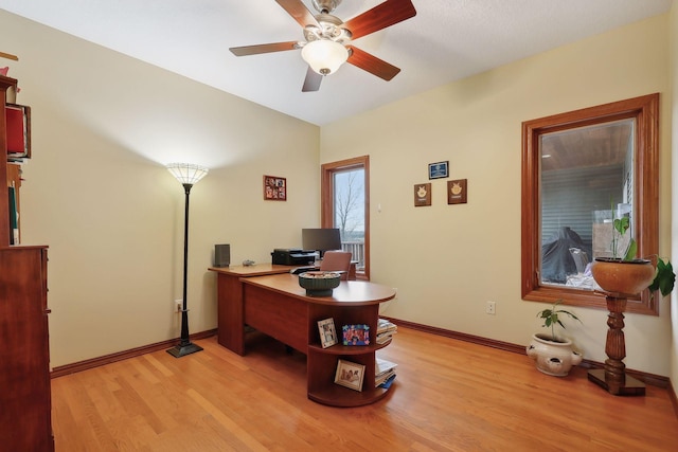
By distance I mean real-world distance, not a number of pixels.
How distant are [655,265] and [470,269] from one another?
1278 mm

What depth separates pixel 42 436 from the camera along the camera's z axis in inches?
49.4

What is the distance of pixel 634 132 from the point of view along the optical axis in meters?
2.32

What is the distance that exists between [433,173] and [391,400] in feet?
7.43

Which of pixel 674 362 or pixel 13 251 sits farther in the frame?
pixel 674 362

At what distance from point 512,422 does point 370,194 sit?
2.69 metres

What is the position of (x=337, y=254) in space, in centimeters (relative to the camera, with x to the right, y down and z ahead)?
(-1, 26, 276)

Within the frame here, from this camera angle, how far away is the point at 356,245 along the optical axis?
4.20 meters

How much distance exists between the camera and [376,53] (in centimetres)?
259

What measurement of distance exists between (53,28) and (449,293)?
408cm

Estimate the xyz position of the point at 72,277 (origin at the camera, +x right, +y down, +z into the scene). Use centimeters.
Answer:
(-209, 41, 238)

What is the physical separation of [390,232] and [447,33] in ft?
6.75

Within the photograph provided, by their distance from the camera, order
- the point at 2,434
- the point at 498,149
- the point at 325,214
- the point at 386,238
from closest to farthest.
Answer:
the point at 2,434
the point at 498,149
the point at 386,238
the point at 325,214

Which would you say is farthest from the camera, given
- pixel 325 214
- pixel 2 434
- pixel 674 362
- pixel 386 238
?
pixel 325 214

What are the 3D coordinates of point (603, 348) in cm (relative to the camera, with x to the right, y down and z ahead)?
(206, 96, 236)

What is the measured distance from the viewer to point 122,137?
2652mm

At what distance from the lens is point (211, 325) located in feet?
10.6

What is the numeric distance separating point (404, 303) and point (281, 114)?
9.23 ft

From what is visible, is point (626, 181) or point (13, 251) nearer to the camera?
point (13, 251)

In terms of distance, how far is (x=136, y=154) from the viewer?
2.73m

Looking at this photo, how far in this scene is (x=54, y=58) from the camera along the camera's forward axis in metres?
2.31

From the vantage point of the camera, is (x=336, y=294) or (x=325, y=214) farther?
(x=325, y=214)

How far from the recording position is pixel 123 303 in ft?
8.66
